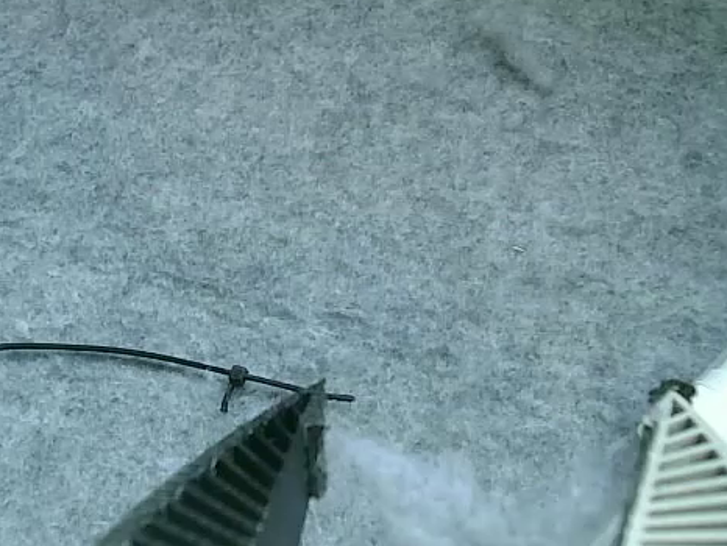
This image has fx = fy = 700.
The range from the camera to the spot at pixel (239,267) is 22 cm.
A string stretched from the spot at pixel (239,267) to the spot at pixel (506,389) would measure 9 cm.
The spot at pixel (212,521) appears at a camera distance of 10 cm.
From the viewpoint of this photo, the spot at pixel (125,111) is 24 cm away.
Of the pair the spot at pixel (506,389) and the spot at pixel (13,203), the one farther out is the spot at pixel (13,203).
